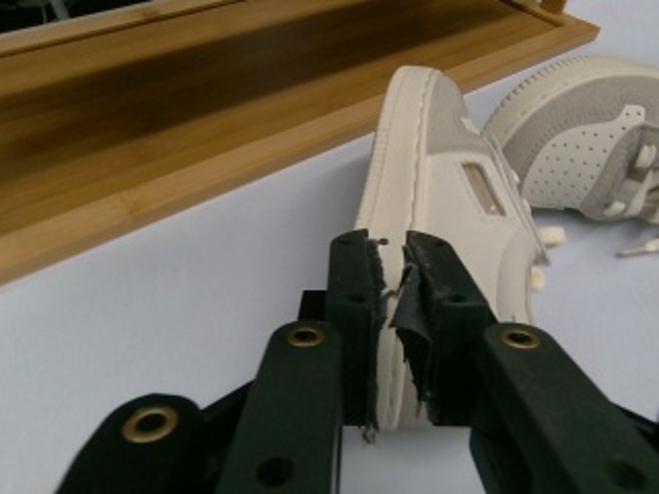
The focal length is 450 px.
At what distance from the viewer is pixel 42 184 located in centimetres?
24.4

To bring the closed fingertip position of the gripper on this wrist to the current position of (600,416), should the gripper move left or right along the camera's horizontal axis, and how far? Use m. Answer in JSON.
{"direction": "right", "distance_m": 0.019}

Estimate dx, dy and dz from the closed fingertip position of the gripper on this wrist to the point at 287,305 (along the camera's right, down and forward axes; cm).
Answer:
(-3.3, 1.9, 8.7)

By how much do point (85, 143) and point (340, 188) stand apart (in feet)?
0.50

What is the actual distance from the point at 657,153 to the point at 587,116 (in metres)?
0.04

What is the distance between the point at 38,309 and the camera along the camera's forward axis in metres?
0.20

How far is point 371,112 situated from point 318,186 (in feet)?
0.23

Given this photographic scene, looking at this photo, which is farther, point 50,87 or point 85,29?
point 85,29

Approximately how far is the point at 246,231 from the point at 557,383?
185mm

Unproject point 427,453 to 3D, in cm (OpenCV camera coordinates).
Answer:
(3.5, 7.5, 15.9)

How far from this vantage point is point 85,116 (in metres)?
0.28

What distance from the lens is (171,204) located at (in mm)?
232

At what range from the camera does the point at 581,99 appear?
0.19 metres

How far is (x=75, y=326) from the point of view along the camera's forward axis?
194 mm

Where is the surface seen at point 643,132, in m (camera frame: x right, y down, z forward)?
(0.138, -0.050, 0.188)

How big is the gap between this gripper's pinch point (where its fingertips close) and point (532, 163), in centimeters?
12.3

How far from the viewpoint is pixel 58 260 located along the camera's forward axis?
215mm

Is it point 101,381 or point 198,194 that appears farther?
point 198,194

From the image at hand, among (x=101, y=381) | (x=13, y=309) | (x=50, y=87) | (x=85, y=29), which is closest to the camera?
(x=101, y=381)

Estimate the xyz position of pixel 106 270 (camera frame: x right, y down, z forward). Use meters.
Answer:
(-0.104, 0.011, 0.213)

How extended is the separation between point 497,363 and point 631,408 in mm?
146

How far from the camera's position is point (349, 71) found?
1.059 ft

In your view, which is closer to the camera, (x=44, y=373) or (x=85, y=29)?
(x=44, y=373)

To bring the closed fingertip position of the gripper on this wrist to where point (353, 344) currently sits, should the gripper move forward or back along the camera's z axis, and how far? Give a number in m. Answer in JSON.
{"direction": "back", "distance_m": 0.034}

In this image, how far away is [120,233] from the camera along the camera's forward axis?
22.5cm

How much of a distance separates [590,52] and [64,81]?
0.40 m

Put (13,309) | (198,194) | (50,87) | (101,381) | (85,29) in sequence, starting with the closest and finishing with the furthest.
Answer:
(101,381) → (13,309) → (198,194) → (50,87) → (85,29)
